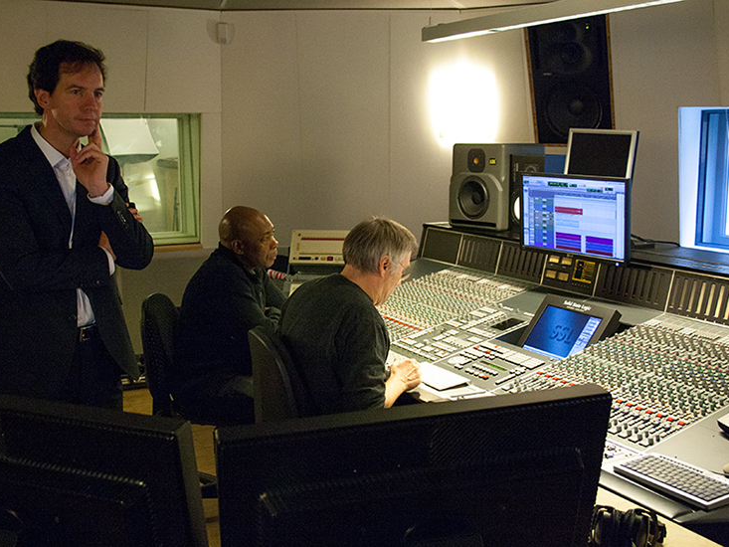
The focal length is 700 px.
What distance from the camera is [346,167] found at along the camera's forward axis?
14.7 feet

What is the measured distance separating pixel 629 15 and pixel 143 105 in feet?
8.94

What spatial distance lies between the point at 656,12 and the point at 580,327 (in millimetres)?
2010

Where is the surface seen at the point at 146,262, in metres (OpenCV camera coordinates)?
(-0.63, -0.03, 2.04)

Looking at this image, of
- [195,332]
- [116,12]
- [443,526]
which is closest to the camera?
[443,526]

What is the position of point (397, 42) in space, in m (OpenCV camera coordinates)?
(0.20, -1.43, 4.32)

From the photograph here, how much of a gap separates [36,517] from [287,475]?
0.86ft

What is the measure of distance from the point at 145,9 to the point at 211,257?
2.08 meters

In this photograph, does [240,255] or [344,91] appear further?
[344,91]

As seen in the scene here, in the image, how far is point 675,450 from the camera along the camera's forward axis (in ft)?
5.05

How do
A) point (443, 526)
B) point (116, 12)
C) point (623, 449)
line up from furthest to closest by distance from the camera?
point (116, 12)
point (623, 449)
point (443, 526)

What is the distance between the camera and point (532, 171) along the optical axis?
10.2ft

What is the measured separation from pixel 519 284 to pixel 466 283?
220 millimetres

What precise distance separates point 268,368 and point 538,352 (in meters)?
0.92

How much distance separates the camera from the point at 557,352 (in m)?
2.25

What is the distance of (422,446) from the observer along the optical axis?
679 mm

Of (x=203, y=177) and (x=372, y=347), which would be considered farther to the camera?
(x=203, y=177)

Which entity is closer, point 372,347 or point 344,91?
point 372,347

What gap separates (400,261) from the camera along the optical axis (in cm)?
196

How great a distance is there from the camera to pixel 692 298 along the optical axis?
2340 millimetres

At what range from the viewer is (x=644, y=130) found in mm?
3584

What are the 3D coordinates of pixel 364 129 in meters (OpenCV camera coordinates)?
(0.00, -0.91, 4.44)

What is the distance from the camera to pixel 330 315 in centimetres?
179
